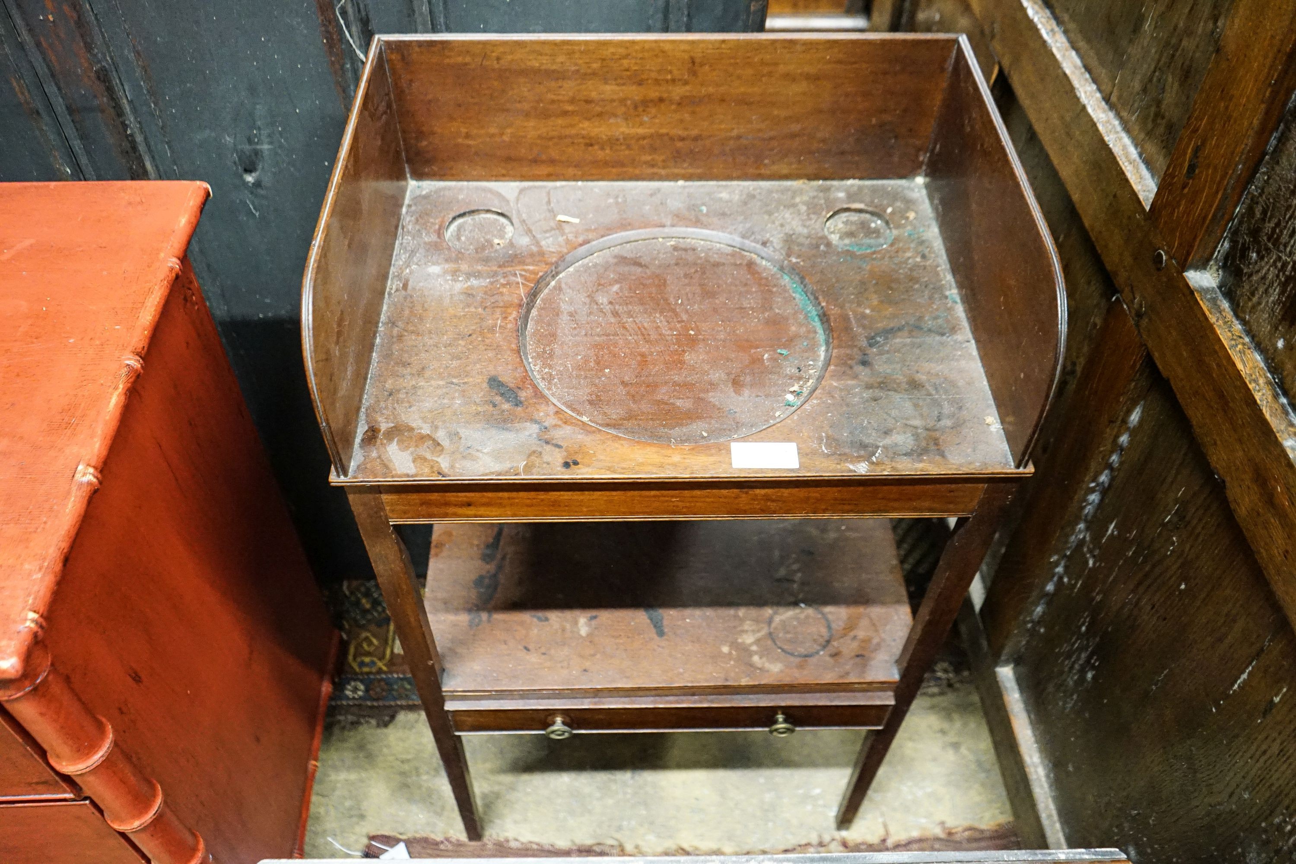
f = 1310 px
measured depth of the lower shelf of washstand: 122.4cm
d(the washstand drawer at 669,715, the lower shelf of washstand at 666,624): 8.3cm
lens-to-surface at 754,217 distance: 115.6cm
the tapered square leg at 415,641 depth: 109.0cm
